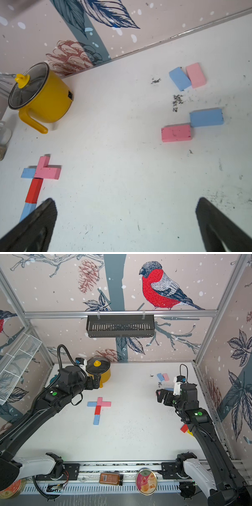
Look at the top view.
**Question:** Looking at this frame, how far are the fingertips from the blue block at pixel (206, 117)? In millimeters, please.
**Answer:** It measures 269 millimeters.

